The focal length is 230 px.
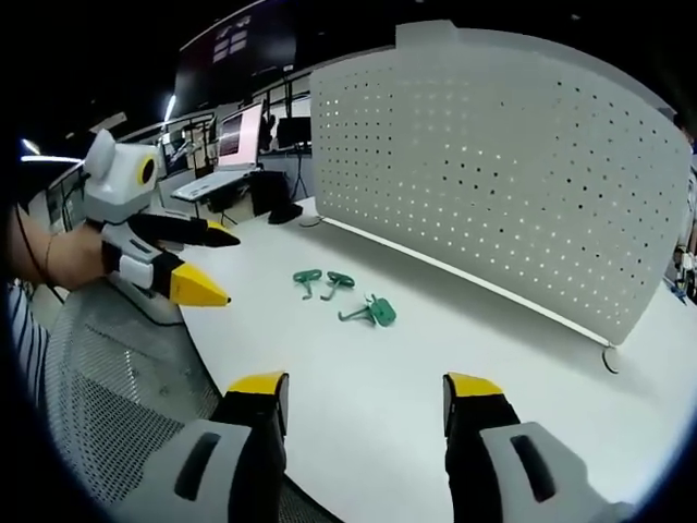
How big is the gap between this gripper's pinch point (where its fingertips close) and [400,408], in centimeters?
10.5

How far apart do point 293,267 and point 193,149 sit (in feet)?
14.555

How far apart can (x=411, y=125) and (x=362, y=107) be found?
10.8 cm

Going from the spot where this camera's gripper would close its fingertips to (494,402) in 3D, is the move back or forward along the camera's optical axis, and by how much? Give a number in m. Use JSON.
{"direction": "back", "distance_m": 0.064}

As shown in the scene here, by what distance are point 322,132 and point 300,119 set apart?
2659 mm

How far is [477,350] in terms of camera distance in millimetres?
243

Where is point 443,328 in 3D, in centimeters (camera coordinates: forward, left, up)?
(27.7, -10.5, -7.7)

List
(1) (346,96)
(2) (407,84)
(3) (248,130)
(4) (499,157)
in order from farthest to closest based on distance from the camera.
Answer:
1. (3) (248,130)
2. (1) (346,96)
3. (2) (407,84)
4. (4) (499,157)

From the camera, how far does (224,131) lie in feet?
2.292

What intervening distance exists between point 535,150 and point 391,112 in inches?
9.06

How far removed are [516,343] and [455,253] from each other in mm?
177

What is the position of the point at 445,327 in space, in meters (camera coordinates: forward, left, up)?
(0.278, -0.108, -0.076)

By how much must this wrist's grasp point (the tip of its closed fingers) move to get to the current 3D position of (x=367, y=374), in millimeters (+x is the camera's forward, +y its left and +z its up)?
(98, 6, -57)

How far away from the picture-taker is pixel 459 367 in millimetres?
226

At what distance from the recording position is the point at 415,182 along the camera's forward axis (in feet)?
1.152

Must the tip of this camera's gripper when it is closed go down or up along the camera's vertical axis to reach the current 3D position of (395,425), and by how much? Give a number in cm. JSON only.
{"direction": "down", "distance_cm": 9.0}

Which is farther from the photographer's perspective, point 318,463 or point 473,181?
point 473,181

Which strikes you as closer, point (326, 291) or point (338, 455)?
point (338, 455)

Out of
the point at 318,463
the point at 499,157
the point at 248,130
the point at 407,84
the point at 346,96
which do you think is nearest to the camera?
the point at 318,463

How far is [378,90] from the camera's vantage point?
0.305 meters

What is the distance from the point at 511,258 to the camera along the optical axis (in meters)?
0.292

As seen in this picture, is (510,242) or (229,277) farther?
(229,277)

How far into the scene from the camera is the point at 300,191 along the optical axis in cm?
248.7

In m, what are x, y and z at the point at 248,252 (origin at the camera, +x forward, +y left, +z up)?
(0.436, 0.235, 0.033)

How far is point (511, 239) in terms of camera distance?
0.281 metres

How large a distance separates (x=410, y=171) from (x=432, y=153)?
0.053 m

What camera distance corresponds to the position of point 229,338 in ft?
0.836
